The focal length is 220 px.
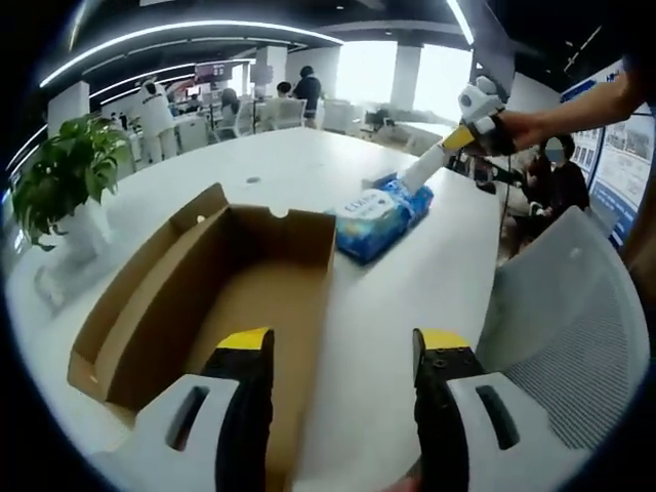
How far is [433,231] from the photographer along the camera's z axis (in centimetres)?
42.4

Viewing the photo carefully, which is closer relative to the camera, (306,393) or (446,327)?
(306,393)

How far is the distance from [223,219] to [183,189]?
0.38 metres

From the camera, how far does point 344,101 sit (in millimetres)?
3340

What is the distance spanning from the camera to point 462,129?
0.765 feet

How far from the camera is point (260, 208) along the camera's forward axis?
26.6 centimetres

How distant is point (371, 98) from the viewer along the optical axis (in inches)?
181.19

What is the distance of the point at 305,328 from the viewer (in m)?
0.23

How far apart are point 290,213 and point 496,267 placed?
40.3 centimetres

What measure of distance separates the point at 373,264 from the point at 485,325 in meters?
0.22

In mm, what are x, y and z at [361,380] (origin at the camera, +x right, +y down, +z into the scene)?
(25, 150, 191)

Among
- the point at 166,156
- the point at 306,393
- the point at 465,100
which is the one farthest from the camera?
the point at 166,156

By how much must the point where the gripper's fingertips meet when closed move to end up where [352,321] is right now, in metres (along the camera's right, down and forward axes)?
(0.021, 0.051, 0.126)

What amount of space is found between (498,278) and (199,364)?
0.52 m

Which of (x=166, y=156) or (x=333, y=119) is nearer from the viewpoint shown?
(x=166, y=156)

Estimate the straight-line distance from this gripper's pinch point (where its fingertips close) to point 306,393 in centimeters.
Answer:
11.8

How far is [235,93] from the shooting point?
215.5cm

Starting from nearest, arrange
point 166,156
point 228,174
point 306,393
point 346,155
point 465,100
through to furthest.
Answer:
point 306,393 → point 465,100 → point 228,174 → point 346,155 → point 166,156

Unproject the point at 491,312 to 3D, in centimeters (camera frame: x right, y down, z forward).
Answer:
(27.2, 13.1, 29.6)

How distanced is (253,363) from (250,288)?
0.21 meters

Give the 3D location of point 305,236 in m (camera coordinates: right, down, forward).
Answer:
(-0.041, -0.002, 0.282)

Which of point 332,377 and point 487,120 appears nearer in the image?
point 332,377

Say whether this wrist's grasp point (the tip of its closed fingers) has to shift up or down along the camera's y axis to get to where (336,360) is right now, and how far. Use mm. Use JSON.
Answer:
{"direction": "down", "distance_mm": 82}

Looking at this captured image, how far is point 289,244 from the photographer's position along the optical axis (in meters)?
0.29

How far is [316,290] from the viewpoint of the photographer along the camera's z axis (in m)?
0.28

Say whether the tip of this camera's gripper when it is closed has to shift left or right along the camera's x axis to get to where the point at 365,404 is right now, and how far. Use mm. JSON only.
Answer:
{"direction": "right", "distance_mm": 31}

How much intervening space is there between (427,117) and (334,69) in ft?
9.11
